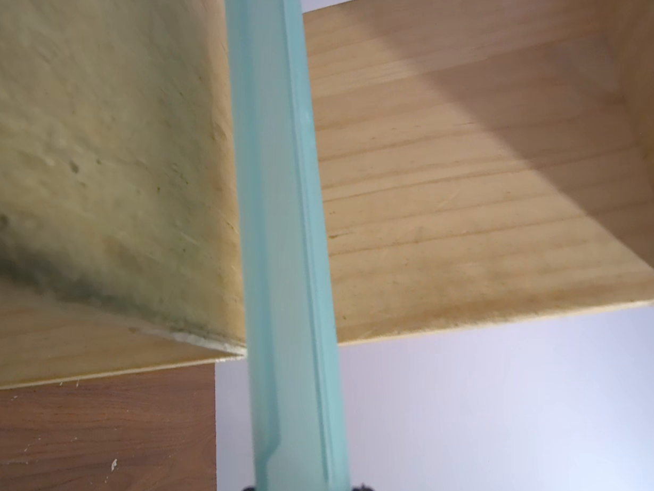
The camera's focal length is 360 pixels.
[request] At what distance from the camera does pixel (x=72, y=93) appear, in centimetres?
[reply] Pixel (x=72, y=93) appears at a camera distance of 8.0 centimetres.
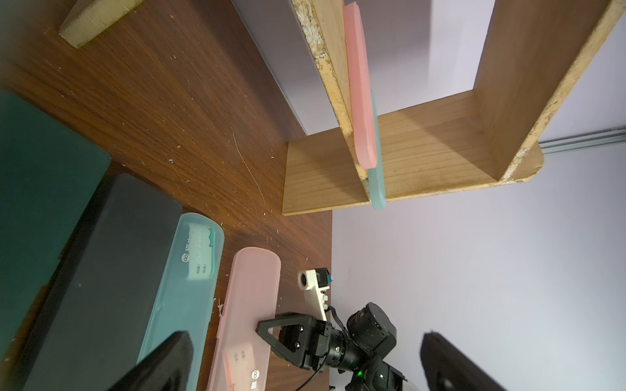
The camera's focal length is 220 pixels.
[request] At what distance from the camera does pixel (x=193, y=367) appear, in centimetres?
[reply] Pixel (x=193, y=367) appears at a camera distance of 26.5 centimetres.
